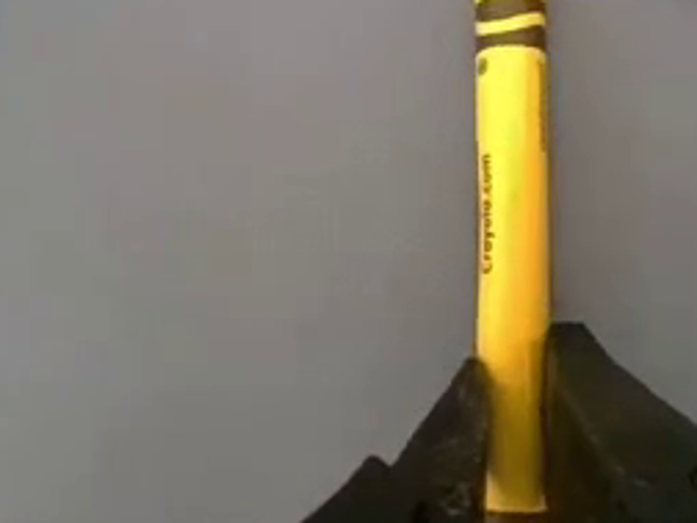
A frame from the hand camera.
Query: The surface at (247, 228) and the slim yellow paper-wrapped crayon @ (510, 247): distance?
Result: 3.3 cm
Query: Determine whether the surface at (147, 441) is positioned at a distance of less than 16 cm from the camera. True or false?
Result: True
Query: Estimate depth: the slim yellow paper-wrapped crayon @ (510, 247).
Result: 9.8 cm
Query: Give the depth of the surface at (618, 150) relative to the camera.
Result: 10.2 cm
Query: Estimate how far from the lens the surface at (579, 92) is.
Result: 10.3 cm
Query: How far is the surface at (247, 228) from where the picture was taken?
Result: 11.1 cm
